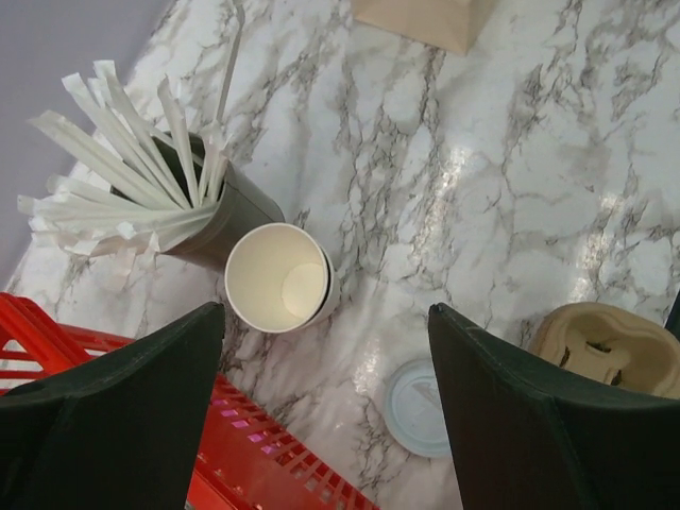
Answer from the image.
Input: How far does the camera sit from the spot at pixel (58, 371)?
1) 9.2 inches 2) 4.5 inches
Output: 1
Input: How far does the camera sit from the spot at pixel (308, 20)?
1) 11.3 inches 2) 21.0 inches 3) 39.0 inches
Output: 2
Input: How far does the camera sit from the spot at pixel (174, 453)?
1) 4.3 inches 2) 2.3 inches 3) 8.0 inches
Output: 1
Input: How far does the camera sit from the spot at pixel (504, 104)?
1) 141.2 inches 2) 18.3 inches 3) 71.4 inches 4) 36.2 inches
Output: 2
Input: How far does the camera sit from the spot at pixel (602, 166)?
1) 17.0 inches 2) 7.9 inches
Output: 1
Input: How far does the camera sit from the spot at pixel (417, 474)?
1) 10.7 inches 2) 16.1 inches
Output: 2
